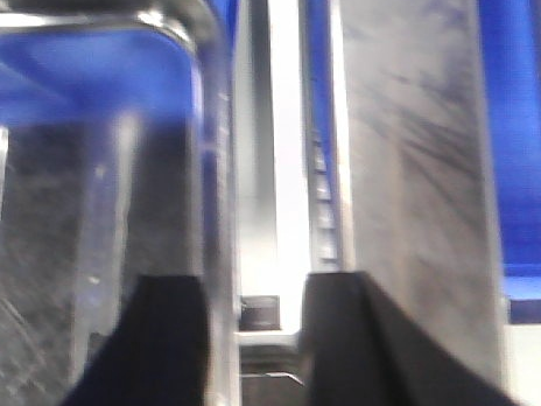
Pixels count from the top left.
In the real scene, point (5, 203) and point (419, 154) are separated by 15 cm, point to point.
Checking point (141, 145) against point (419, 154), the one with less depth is point (419, 154).
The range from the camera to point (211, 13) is 19 cm.
